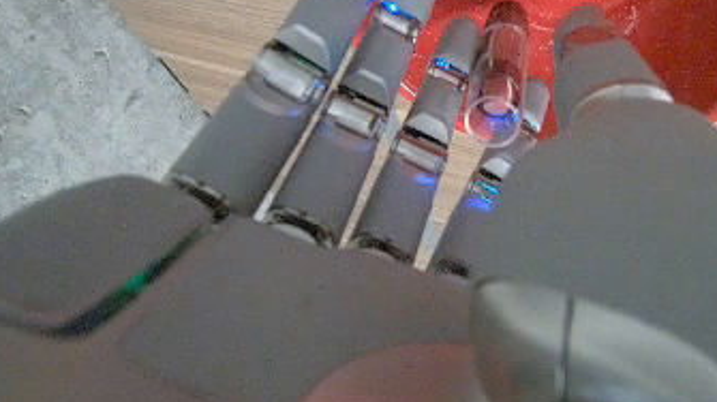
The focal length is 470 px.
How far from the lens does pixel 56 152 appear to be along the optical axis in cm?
41.2

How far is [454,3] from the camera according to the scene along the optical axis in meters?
0.212

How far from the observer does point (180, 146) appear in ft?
1.673

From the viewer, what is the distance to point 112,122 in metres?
0.443

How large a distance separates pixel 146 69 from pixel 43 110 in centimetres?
8.4

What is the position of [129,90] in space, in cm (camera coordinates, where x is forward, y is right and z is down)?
(44.5, -18.6, -8.9)

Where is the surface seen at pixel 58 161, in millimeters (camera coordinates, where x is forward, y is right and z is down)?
(416, -219, -31)

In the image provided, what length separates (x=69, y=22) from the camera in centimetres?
38.7

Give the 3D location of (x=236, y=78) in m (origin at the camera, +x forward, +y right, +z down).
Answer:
(0.414, -0.096, -0.096)

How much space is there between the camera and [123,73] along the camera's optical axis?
1.428 feet

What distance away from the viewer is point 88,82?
1.360 ft

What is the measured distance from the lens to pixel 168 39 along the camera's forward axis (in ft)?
1.353

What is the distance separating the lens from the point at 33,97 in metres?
0.385
